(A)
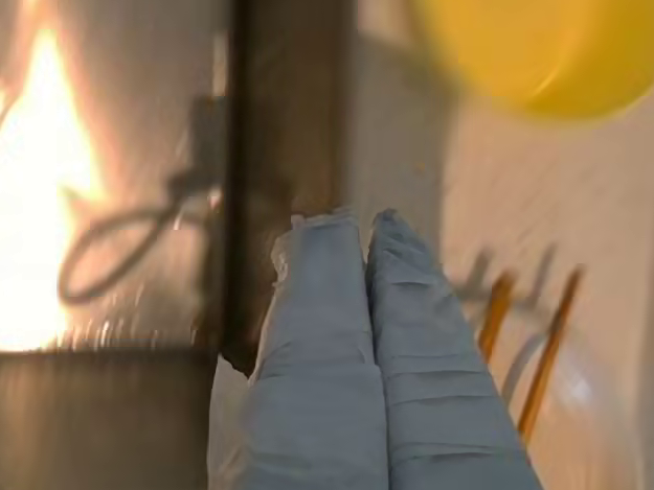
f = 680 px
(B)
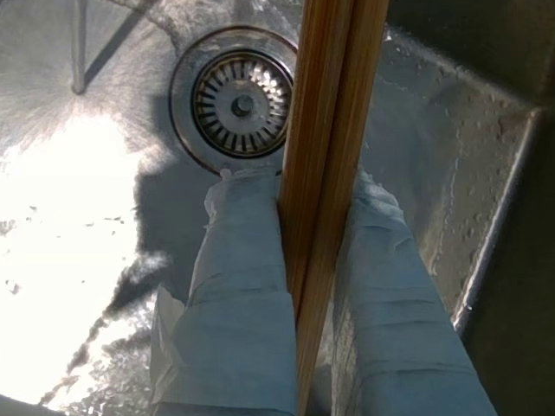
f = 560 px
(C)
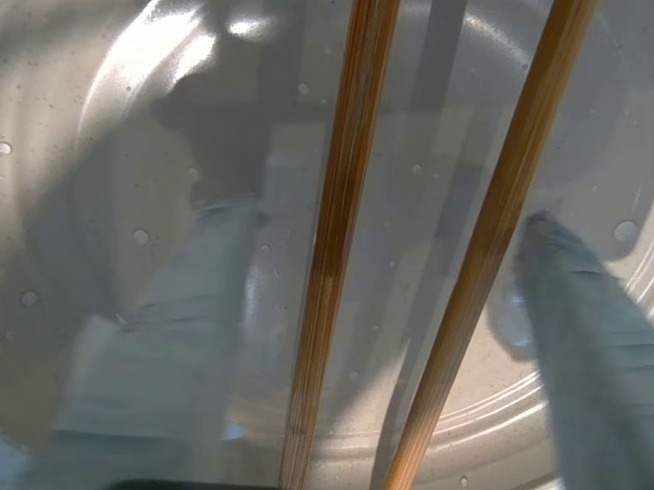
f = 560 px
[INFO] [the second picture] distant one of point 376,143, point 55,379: point 376,143
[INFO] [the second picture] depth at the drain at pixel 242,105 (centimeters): 44.0
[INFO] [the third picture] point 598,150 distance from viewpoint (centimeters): 13.9
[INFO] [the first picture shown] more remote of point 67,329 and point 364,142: point 67,329
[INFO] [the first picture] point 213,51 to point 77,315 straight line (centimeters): 21.1
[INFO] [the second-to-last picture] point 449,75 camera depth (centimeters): 48.8
